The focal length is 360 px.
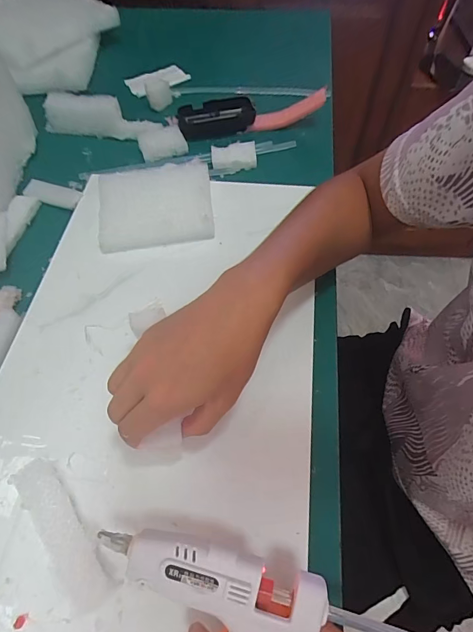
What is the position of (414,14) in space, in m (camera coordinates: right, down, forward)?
(0.381, -0.635, 0.839)

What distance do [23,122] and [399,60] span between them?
83.8cm

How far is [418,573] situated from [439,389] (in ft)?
0.792

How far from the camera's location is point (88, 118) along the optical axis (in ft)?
1.807

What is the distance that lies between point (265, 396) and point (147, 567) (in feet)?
0.545

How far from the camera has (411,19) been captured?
845 millimetres

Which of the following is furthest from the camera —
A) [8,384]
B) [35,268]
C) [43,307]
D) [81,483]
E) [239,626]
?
[35,268]

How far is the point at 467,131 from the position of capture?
0.259 meters

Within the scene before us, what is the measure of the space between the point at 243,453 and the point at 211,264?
217 mm

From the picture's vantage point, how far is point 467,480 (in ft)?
0.880

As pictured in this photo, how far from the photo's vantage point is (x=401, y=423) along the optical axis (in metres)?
0.372

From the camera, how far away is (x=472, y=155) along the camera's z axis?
26.0cm

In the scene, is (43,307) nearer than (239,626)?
No

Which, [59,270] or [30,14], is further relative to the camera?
[30,14]

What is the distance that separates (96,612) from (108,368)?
0.632ft

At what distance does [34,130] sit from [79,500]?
527mm

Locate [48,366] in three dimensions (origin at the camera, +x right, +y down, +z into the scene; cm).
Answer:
(-18.0, 5.0, 34.7)

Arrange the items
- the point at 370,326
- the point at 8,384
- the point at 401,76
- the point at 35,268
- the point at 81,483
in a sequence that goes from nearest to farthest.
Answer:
1. the point at 81,483
2. the point at 8,384
3. the point at 35,268
4. the point at 401,76
5. the point at 370,326

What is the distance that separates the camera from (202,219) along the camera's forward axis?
42.8cm

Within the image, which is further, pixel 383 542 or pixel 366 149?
pixel 366 149

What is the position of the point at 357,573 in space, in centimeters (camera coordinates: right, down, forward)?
(13.6, 29.1, 38.4)

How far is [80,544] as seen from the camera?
0.248 meters

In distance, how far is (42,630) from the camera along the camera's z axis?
0.234 meters
